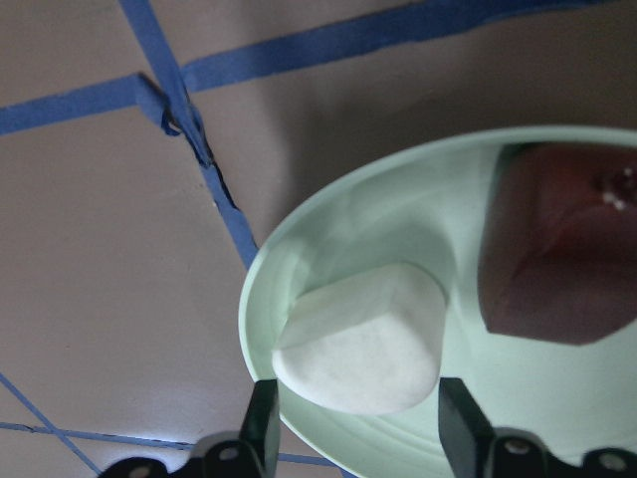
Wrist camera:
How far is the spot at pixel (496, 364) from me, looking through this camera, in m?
0.187
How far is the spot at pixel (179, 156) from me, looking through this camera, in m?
0.168
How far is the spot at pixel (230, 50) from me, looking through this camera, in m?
0.139
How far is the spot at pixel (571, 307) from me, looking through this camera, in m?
0.110
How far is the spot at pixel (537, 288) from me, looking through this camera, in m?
0.107
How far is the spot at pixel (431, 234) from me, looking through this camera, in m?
0.155
